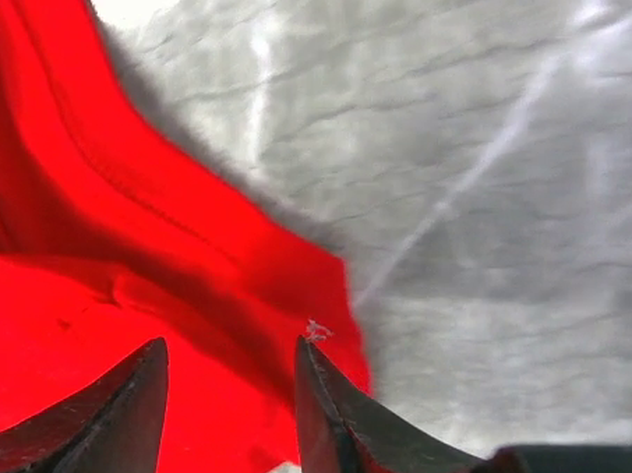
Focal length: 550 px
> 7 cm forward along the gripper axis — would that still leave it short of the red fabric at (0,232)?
No
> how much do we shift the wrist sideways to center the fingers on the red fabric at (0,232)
Left 70 mm
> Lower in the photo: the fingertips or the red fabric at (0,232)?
The fingertips
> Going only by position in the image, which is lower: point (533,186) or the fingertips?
The fingertips
